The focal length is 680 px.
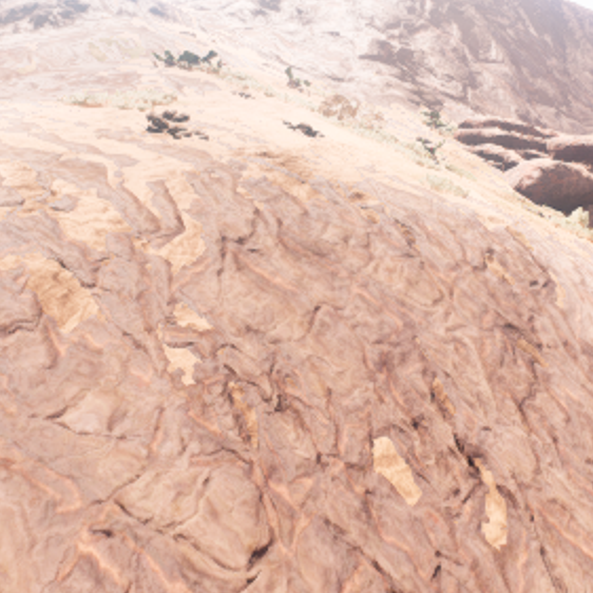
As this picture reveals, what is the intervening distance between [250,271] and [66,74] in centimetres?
999

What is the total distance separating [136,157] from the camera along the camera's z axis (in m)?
7.46

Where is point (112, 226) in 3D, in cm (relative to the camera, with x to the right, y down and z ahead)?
(-150, -63, 598)

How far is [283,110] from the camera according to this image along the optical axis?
43.9 ft

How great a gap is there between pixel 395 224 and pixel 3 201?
3.90 m

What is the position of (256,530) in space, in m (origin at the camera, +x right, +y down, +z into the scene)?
(-0.18, 1.28, 4.20)

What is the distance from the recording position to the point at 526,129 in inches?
751

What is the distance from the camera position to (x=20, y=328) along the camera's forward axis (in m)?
4.70

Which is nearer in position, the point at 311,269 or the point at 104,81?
the point at 311,269

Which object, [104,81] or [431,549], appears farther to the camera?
[104,81]

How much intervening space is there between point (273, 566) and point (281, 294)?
244 centimetres

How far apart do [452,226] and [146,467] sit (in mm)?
4975

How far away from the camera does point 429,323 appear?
6402 mm

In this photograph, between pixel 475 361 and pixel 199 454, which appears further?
pixel 475 361

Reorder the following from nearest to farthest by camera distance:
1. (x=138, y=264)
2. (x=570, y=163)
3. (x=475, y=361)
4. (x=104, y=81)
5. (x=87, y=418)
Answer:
(x=87, y=418), (x=138, y=264), (x=475, y=361), (x=104, y=81), (x=570, y=163)

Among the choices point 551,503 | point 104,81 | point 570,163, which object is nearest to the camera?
point 551,503

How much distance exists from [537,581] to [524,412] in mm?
1563

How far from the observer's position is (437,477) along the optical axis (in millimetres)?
5022

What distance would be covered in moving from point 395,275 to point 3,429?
3.85m

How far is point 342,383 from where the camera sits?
541 cm

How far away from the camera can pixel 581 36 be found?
41.9 metres

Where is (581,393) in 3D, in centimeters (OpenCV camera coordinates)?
(275, 92, 641)

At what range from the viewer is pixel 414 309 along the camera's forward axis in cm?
651
